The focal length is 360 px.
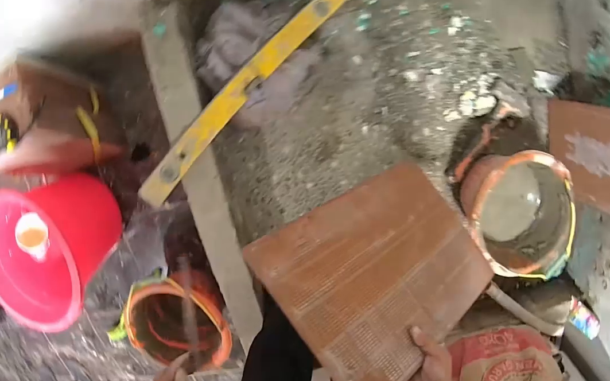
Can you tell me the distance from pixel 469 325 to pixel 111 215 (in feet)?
3.416

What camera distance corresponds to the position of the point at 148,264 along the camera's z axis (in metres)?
0.967

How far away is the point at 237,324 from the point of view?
2.573ft

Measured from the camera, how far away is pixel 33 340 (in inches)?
41.32

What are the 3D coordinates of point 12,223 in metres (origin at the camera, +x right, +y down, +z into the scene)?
(-0.735, 0.056, 0.668)

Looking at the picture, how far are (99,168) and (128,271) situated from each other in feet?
1.093

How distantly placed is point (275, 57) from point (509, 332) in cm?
84.7

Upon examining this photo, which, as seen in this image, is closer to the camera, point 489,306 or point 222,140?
point 222,140

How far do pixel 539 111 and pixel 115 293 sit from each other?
1372 millimetres

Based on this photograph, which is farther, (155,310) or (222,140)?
(155,310)

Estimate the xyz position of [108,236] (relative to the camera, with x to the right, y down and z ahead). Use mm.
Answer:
(-528, 112, 846)

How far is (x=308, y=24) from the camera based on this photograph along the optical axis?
67.3 cm

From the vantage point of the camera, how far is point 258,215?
0.830 metres

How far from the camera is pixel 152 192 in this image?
626 millimetres

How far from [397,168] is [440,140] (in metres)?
0.312

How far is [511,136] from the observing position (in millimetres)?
843

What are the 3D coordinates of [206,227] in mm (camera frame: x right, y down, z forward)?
(-207, 75, 726)

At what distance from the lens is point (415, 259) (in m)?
0.485

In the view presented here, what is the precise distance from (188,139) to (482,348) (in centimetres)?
78.7

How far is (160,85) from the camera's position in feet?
2.057
